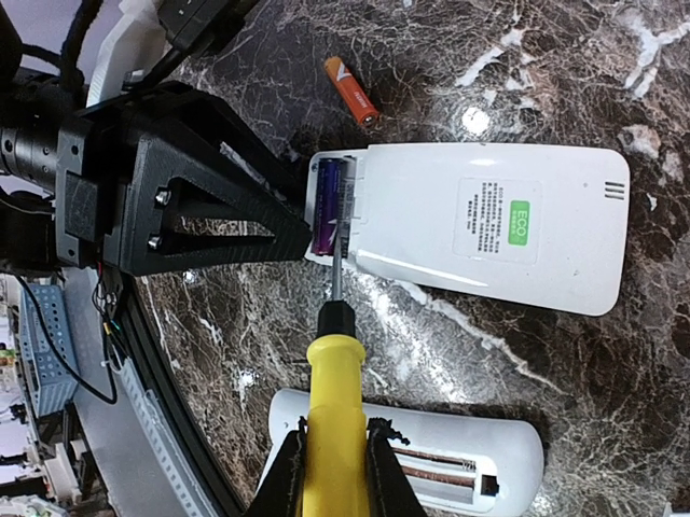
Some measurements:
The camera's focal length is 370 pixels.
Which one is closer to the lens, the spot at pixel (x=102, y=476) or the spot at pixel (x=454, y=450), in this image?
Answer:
spot at pixel (x=454, y=450)
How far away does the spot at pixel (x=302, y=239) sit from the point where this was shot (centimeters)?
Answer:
15.3
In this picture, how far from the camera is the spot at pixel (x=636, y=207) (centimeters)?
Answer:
9.9
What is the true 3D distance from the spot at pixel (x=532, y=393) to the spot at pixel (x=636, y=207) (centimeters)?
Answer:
8.1
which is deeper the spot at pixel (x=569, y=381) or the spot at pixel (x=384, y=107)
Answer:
spot at pixel (x=384, y=107)
